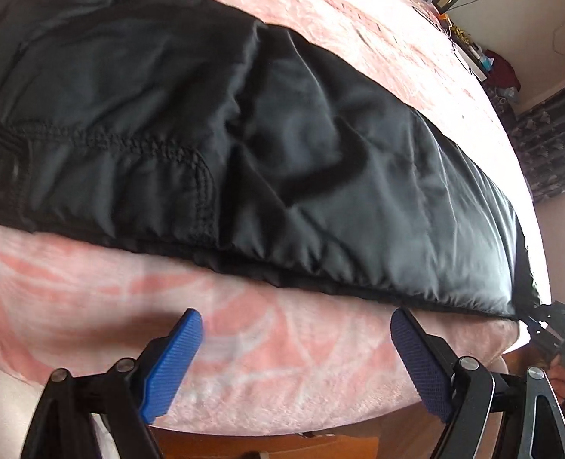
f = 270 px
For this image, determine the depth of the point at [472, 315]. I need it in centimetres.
Looks like 20.4 centimetres.
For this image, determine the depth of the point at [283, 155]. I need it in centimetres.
Looks like 14.6 centimetres.
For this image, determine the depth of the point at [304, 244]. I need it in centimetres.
Looks like 13.4 centimetres.
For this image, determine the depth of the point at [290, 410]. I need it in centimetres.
Looks like 12.0 centimetres.
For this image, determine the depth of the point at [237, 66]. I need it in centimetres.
Looks like 15.3 centimetres.
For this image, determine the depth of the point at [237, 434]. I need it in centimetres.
Looks like 10.6 centimetres.
